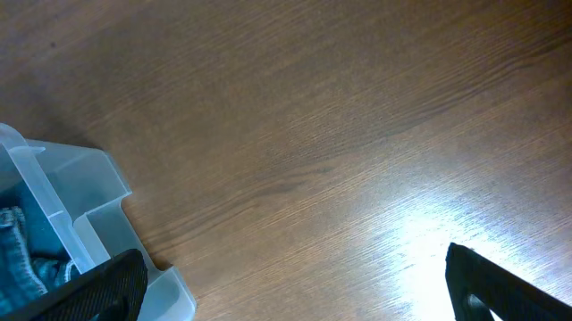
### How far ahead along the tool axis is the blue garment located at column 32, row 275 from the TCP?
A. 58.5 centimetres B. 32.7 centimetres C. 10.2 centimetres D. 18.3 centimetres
D. 18.3 centimetres

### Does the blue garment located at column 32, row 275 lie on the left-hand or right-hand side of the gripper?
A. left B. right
A. left

